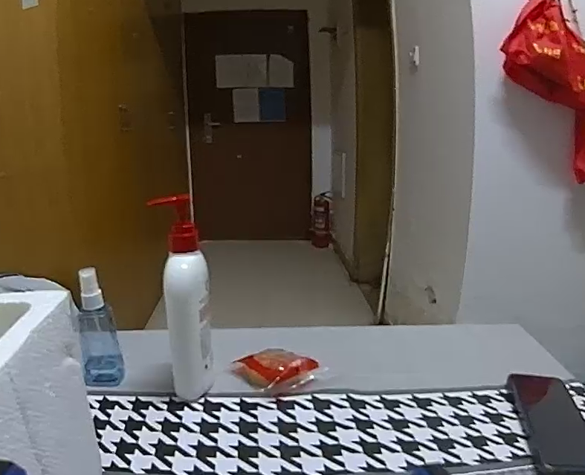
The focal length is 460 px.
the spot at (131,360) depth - 0.50 m.
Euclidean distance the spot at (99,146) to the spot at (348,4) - 2.08 m.
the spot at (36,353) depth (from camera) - 0.22 m.
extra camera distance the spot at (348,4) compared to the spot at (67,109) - 1.50 m.
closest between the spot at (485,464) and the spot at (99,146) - The spot at (485,464).
